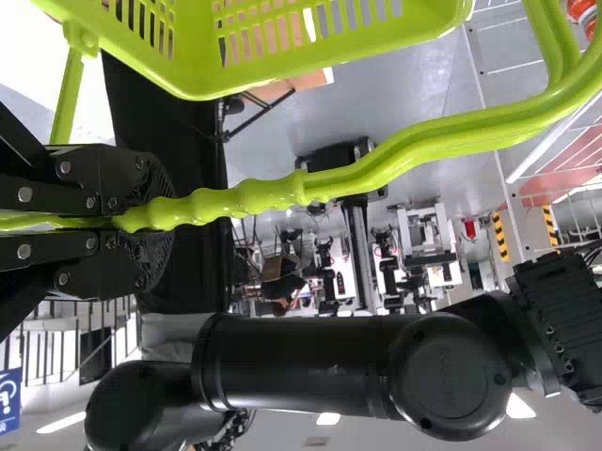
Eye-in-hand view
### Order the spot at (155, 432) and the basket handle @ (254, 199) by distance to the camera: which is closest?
The basket handle @ (254, 199) is nearer.

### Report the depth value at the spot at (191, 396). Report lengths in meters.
Somewhere near 0.306 m.

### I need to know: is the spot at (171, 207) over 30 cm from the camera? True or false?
False

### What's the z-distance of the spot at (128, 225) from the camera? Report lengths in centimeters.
Depth: 15.6 cm.

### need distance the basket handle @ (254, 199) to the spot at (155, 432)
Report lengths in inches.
Best guess: 9.6 in.

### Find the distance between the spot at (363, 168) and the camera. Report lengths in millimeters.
Its depth is about 143 mm.

